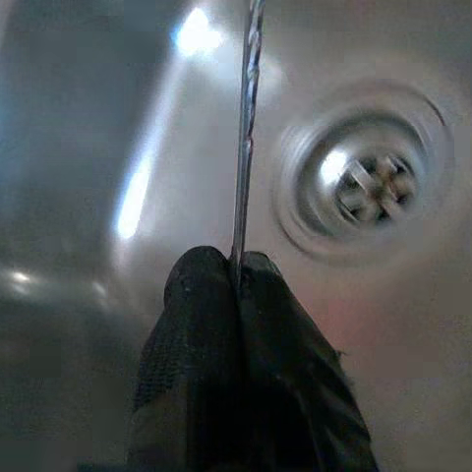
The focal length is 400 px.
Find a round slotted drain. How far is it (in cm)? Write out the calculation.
Location: (367, 172)
Edges: (323, 107), (402, 239)
Apparent size = sqrt((402 - 323)^2 + (239 - 107)^2) = 154 px
Physical size ≈ 9.7 cm
Depth = focal length * physical size / apparent size = 400 * 9.7 / 154 = 25.2 cm
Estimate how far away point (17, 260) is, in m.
0.29
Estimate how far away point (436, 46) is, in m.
0.21
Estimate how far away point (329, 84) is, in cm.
25.7
